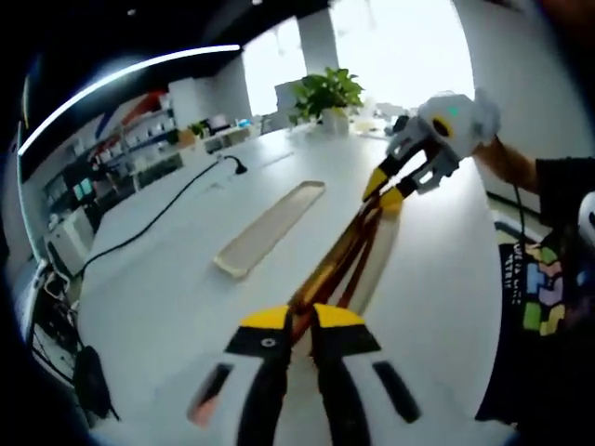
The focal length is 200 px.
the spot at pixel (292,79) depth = 8.6 feet
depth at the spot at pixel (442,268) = 0.5 feet
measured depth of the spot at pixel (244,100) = 11.5 feet
